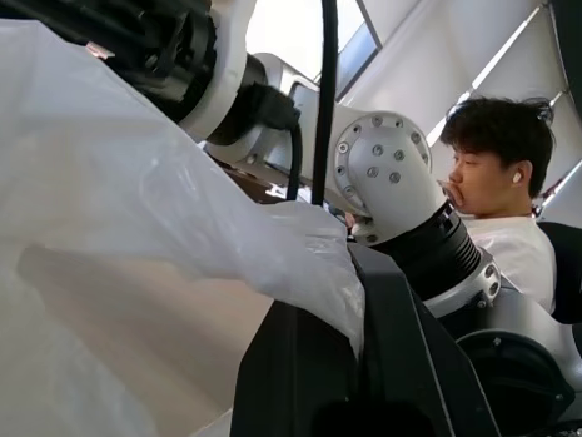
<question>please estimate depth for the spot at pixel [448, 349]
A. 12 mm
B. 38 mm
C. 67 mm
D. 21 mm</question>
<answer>C</answer>
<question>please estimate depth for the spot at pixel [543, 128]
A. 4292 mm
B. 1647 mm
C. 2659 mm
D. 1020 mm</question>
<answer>D</answer>
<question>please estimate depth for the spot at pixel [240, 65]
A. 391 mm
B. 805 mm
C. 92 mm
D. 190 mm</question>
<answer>D</answer>
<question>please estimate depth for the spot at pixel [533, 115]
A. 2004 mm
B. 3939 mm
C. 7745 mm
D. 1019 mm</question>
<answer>D</answer>
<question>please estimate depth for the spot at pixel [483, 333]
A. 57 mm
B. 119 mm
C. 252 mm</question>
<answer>C</answer>
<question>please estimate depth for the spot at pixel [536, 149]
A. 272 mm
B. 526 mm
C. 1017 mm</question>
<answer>C</answer>
